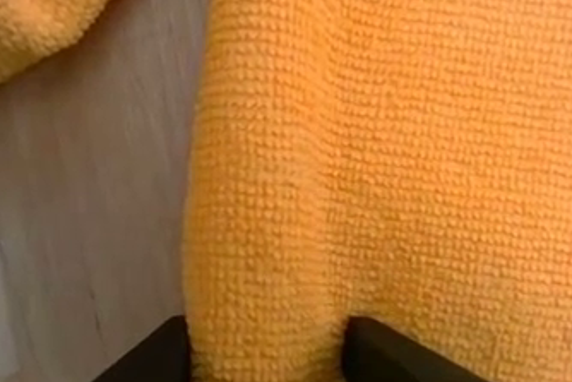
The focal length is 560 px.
How much must you move, and which ways, to put your fingers on the towel at pixel column 485, row 153?
A. 3.9 cm left, 3.4 cm up and 1.4 cm forward
B. 3.9 cm right, 3.4 cm up and 1.4 cm forward
C. 3.9 cm right, 3.4 cm down and 1.4 cm forward
D. 3.9 cm left, 3.4 cm down and 1.4 cm forward
B. 3.9 cm right, 3.4 cm up and 1.4 cm forward
